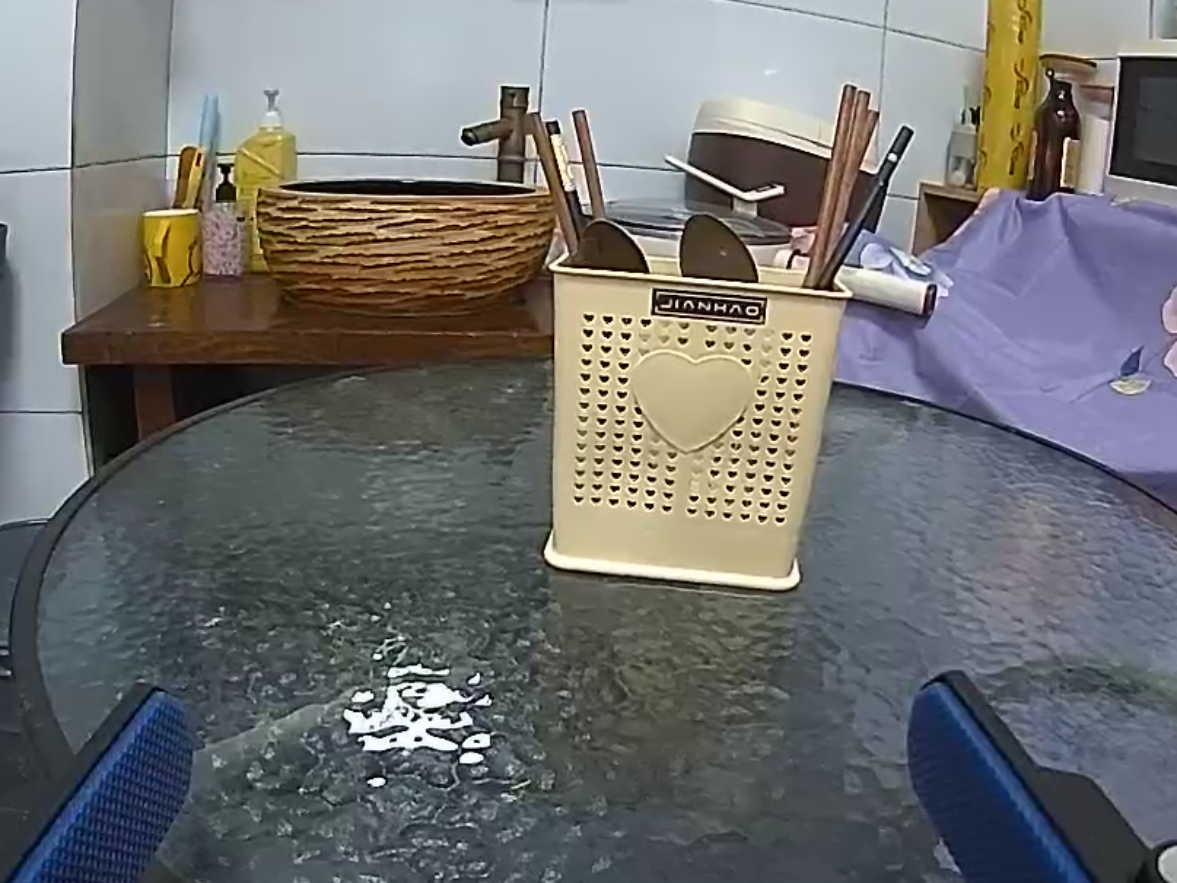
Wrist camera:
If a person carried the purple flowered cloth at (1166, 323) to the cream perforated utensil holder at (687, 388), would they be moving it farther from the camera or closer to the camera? Closer.
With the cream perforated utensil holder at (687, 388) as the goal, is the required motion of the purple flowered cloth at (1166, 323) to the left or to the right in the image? Left.
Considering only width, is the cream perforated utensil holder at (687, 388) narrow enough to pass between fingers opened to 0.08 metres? No.
